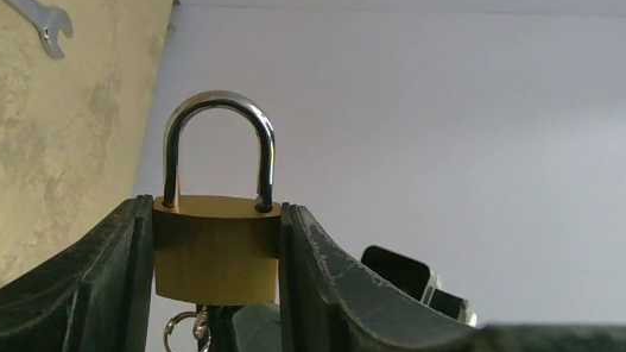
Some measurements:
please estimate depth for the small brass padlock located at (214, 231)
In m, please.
0.136 meters

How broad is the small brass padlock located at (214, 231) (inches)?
1.3 inches

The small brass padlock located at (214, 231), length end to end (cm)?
6.0 centimeters

